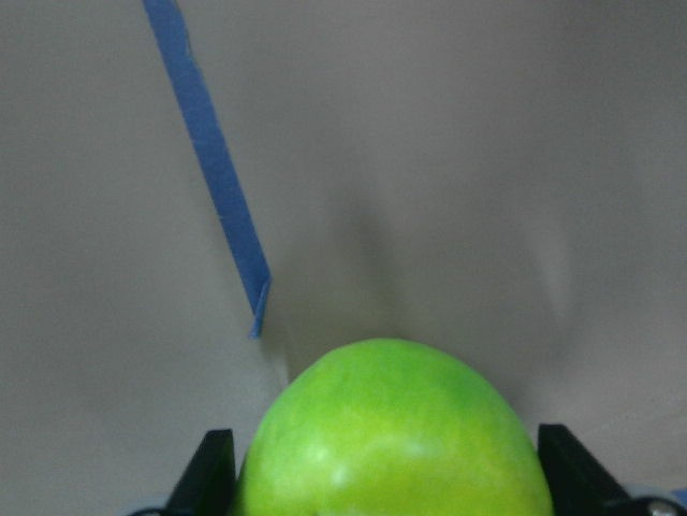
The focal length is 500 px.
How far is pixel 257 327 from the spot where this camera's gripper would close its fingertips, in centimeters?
5.4

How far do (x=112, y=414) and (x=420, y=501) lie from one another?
0.382 ft

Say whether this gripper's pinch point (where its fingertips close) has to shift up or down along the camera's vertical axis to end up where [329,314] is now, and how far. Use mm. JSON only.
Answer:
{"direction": "up", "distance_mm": 39}

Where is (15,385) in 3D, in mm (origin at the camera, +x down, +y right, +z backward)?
(45, -117, -176)

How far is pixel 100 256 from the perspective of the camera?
0.529ft

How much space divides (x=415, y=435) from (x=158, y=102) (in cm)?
11.8

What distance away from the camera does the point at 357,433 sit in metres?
0.125

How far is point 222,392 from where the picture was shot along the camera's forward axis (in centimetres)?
17.2

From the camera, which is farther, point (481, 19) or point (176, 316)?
point (176, 316)

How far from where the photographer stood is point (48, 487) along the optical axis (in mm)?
186

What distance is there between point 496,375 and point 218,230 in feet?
0.333

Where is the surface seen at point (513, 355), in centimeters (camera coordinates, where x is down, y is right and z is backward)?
(3.2, 5.5, -16.2)

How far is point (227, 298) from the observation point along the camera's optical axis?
6.40 inches

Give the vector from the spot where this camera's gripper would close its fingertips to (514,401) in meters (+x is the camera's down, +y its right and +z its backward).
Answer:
(-0.010, 0.045, -0.006)

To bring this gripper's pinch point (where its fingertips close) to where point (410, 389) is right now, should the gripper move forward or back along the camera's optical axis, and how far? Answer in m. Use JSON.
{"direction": "back", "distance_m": 0.027}

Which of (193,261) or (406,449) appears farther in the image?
(193,261)

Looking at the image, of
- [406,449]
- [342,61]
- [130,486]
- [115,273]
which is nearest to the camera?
[406,449]

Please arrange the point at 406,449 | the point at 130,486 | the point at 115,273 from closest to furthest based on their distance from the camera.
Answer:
the point at 406,449 < the point at 115,273 < the point at 130,486

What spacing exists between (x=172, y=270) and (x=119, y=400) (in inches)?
2.09

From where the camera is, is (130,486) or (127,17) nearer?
(127,17)

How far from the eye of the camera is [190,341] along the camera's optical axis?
167 mm

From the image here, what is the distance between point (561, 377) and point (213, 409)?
11.8cm

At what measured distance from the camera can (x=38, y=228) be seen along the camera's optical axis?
0.525ft

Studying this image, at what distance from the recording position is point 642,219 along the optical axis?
14.9 cm

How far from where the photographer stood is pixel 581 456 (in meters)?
0.123

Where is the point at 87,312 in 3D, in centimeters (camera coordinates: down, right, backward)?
(1.8, -8.6, -16.7)

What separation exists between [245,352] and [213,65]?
9.0cm
